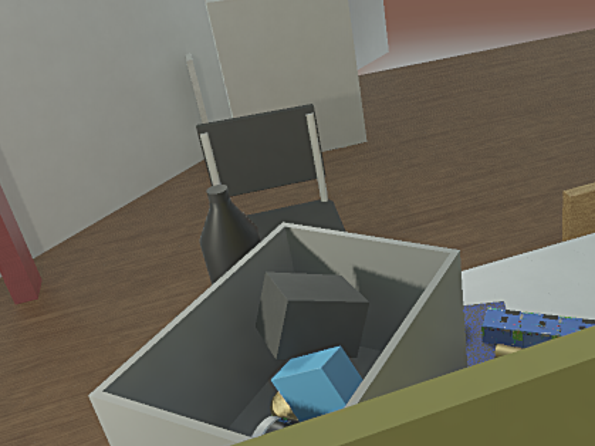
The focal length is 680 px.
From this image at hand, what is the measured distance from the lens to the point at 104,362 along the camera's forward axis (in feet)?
9.271

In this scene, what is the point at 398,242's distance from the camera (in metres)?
0.994

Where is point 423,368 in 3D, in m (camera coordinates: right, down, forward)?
(0.165, 0.192, 0.885)

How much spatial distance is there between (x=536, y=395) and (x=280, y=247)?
80.1 centimetres

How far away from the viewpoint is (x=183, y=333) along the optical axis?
0.933m

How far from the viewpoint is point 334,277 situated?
3.324ft

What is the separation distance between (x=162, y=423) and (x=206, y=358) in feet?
0.675

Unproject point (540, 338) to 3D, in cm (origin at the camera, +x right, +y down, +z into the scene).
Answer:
(38.2, 18.5, 103.8)

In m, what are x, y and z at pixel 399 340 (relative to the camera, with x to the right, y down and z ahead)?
(0.121, 0.140, 0.804)

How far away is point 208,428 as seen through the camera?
0.744 metres

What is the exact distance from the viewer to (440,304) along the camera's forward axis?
2.981 feet

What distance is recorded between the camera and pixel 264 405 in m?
1.068

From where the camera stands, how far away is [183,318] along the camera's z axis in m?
0.929

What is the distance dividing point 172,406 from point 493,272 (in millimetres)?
636

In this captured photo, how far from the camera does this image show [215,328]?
98.6 centimetres
